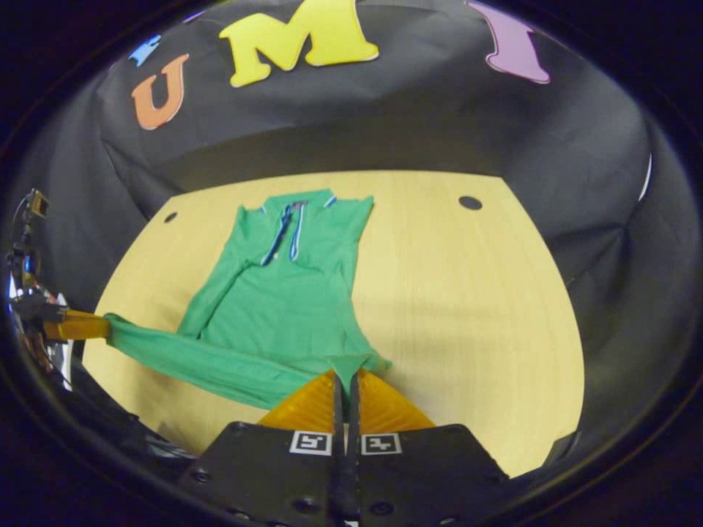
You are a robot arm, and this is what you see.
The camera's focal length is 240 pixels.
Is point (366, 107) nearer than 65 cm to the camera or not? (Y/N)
Y

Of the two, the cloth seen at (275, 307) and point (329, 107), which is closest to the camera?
the cloth seen at (275, 307)

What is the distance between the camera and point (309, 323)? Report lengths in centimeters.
30.8 cm

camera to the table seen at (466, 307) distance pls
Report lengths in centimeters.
29.9 cm

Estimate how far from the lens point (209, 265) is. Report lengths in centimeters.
40.6 cm

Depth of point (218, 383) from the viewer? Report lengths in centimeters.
22.5 cm

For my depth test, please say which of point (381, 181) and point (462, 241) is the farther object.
point (381, 181)

